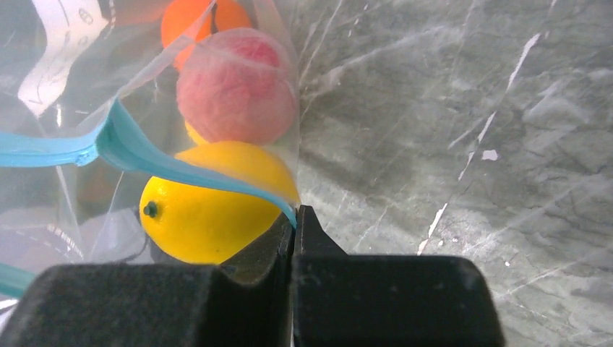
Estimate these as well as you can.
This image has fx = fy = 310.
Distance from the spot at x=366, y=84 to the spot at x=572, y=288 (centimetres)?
around 16.2 cm
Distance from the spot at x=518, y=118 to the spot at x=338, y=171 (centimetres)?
around 12.1 cm
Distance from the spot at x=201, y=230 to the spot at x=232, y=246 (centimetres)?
around 1.5 cm
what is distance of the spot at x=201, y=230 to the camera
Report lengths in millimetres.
around 135 mm
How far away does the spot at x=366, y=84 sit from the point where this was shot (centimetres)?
around 21.8 cm
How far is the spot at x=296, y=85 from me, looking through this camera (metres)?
around 0.249 m
